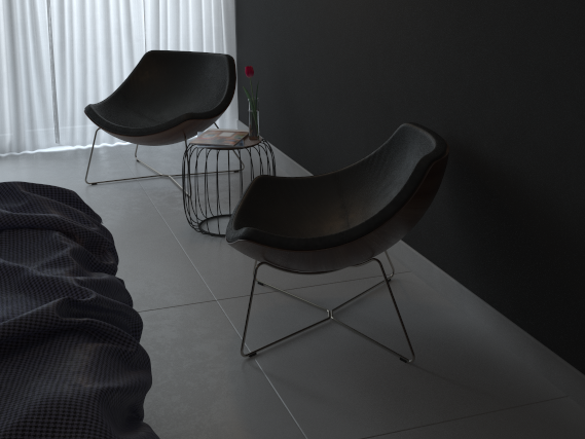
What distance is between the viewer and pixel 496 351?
3.25 m

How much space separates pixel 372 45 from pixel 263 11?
1.61 meters

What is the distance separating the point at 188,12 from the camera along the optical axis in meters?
5.91

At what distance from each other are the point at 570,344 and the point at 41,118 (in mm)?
3930

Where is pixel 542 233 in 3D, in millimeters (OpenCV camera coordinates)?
(803, 42, 2981)

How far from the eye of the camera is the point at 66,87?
581 cm

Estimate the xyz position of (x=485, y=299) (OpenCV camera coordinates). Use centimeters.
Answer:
(70, 28, 339)

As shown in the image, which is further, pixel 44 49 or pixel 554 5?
pixel 44 49

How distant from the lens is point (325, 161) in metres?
4.76

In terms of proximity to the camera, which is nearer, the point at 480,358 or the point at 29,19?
the point at 480,358

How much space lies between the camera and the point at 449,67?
3388 millimetres

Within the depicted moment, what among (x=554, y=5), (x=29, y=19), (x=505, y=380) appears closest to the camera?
(x=554, y=5)

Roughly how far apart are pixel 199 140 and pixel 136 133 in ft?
2.27

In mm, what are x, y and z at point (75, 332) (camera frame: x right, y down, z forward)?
(-515, 264, 2206)

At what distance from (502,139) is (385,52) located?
953 mm

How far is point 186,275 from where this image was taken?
3913 mm

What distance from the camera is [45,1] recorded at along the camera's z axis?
220 inches

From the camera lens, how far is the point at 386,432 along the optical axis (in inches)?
110

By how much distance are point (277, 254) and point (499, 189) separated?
2.65 feet

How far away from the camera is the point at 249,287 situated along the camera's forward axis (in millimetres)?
3785

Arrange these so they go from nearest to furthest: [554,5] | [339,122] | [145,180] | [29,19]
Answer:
[554,5]
[339,122]
[145,180]
[29,19]

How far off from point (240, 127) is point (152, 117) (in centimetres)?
100
